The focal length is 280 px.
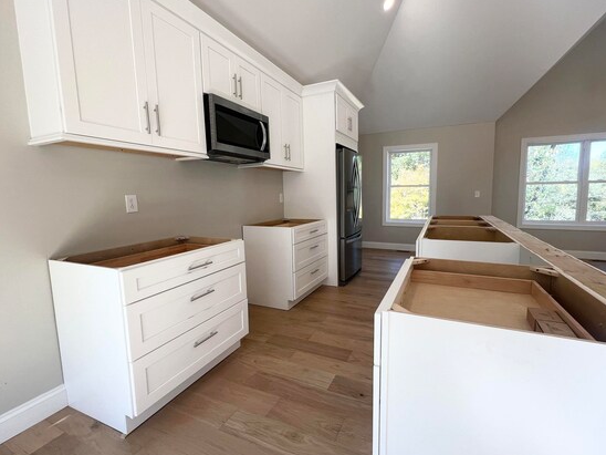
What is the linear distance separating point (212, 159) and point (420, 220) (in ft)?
13.7

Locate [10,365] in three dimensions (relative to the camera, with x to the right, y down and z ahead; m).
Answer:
(-1.37, 0.65, 1.43)

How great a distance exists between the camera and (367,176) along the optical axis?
5.60m

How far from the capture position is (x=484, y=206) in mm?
4772

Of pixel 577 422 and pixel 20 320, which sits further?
pixel 20 320

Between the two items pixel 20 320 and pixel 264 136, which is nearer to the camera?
pixel 20 320

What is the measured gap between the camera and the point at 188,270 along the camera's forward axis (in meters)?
1.59

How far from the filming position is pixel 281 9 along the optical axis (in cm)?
226

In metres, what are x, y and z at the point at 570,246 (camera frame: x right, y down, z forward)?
(4.35, 0.30, 4.39)

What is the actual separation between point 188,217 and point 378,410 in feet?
6.37

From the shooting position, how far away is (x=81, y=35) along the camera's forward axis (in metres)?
1.29

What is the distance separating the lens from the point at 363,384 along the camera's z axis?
167cm

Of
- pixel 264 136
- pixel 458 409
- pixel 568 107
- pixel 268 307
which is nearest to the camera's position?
pixel 458 409

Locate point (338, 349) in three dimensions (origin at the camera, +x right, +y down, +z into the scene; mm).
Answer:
(268, 873, 2048)

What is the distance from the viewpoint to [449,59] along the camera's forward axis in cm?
370

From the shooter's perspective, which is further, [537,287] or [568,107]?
[568,107]

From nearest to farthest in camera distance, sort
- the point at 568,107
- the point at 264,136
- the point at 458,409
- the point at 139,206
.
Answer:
the point at 458,409, the point at 139,206, the point at 264,136, the point at 568,107

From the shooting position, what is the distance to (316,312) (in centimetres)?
266

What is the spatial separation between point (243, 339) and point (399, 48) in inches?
156

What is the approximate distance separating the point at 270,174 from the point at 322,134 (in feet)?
2.40

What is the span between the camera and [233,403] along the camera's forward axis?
158 centimetres

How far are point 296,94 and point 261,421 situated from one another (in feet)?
9.52

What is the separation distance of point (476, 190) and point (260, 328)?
14.4ft
